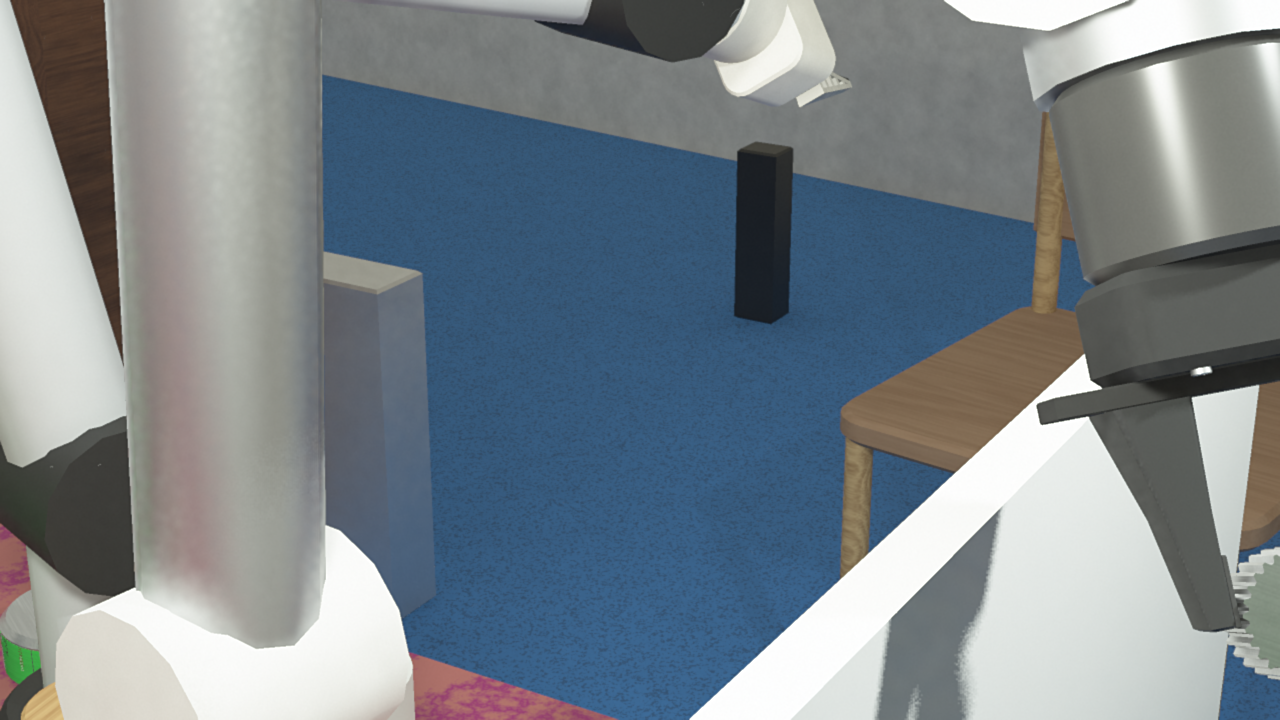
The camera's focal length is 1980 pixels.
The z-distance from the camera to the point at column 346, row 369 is 2392 mm.
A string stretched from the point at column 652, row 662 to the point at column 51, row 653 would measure 1458 mm.
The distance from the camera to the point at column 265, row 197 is 691 mm.
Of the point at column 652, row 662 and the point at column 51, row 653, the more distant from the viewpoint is the point at column 652, row 662.
